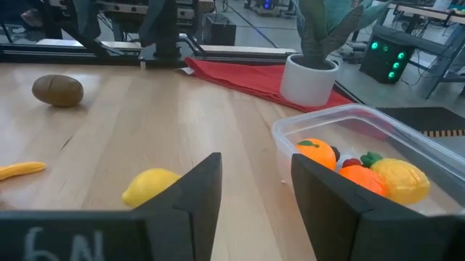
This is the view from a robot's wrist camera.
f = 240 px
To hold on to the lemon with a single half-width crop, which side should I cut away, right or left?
right
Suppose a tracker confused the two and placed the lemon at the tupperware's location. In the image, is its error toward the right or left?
right
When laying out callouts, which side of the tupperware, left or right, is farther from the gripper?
right
